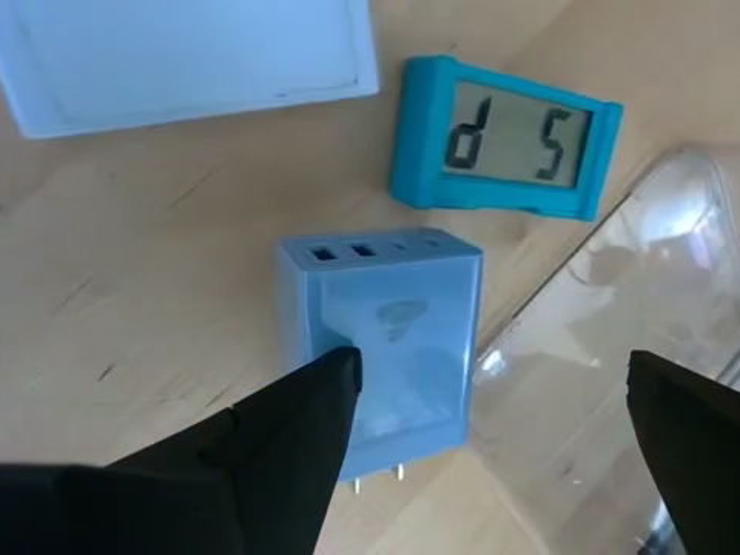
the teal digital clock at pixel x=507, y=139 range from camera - 12.9 centimetres
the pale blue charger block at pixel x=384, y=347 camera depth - 10.9 centimetres
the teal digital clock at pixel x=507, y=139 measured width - 3.3 centimetres
